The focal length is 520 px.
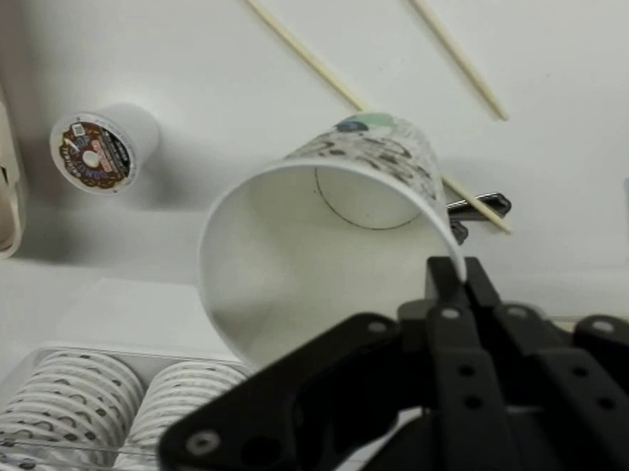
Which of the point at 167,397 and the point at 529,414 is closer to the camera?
the point at 529,414

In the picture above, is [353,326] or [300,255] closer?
[353,326]

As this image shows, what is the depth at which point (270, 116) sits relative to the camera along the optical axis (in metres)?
0.327

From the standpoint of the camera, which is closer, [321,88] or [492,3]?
[492,3]

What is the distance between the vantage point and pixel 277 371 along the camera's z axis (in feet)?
0.342

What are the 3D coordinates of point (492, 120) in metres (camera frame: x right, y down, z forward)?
(0.108, -0.070, 0.308)

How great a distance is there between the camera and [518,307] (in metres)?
0.126

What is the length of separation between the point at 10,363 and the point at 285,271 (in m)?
0.365

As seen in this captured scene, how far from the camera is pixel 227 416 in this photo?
3.64 inches

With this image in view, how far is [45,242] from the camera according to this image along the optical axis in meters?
0.398

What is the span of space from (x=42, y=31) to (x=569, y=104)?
1.032 ft

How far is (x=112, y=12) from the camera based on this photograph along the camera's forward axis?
31.1 cm

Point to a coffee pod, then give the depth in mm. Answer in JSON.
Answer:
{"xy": [105, 148], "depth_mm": 297}

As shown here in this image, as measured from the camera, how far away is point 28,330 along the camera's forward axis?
17.46 inches

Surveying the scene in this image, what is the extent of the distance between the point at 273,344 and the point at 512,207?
0.211 metres

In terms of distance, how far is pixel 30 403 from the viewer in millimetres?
389

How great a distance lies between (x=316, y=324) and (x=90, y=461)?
0.254 metres

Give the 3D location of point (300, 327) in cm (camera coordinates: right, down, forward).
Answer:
(-0.5, 3.6, 20.3)
